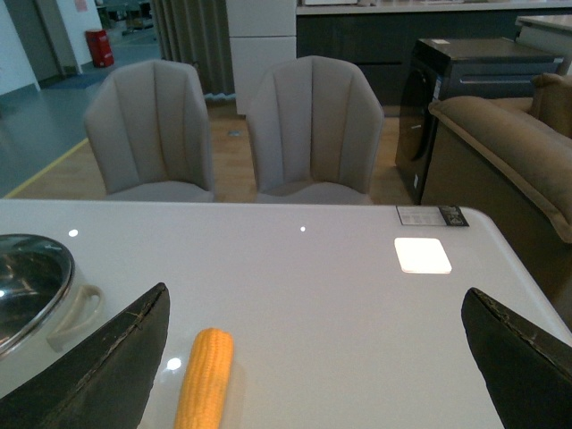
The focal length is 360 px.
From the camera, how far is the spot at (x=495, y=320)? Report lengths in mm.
Depth: 86 millimeters.
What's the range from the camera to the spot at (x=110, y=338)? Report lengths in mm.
About 75 millimeters from the camera.
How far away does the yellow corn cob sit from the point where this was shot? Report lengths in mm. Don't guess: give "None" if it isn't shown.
388 millimeters from the camera.
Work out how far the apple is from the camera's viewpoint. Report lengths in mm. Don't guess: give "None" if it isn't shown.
None
